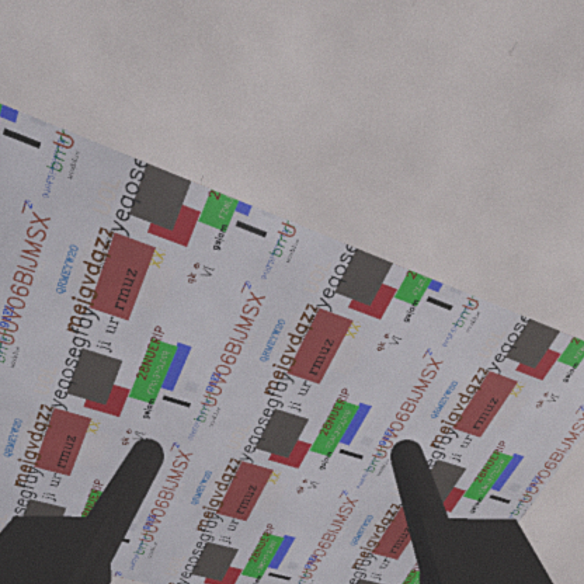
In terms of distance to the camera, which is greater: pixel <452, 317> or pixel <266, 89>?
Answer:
Pixel <452, 317>.
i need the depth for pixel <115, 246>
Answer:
8.0 inches.
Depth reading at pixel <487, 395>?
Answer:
9.7 inches.
